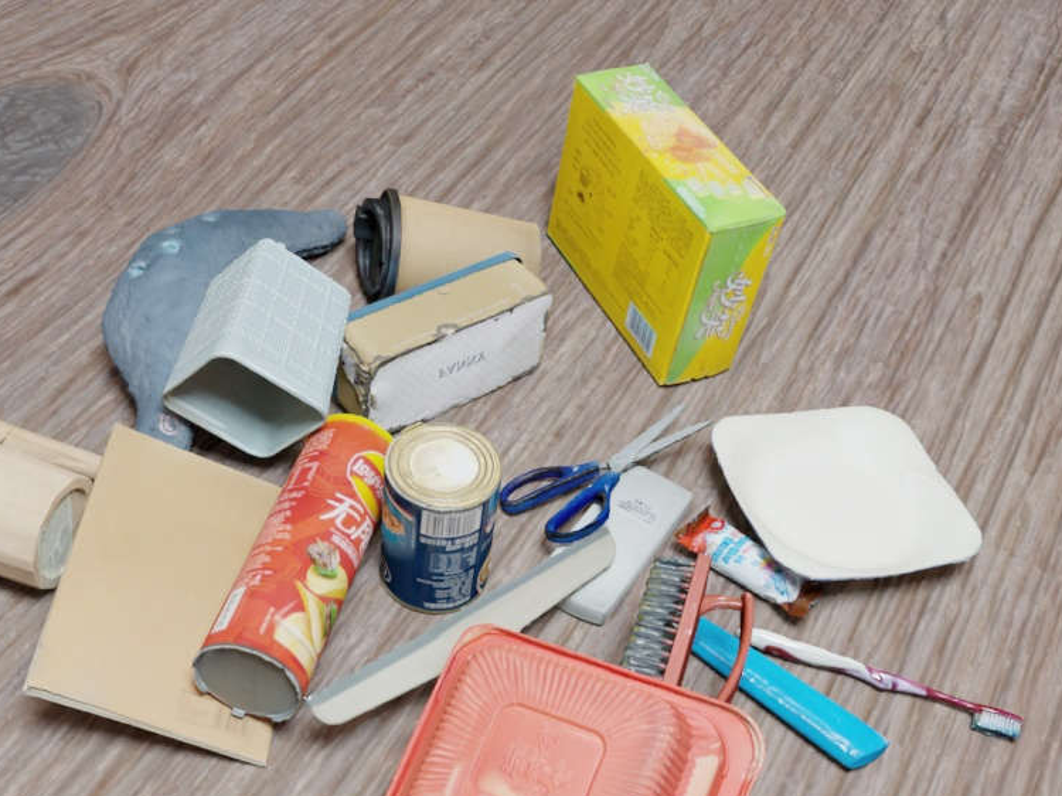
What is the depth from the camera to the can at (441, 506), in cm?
84.5
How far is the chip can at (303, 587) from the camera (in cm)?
83.1
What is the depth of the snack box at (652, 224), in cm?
102.3
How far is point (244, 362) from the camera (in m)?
0.847
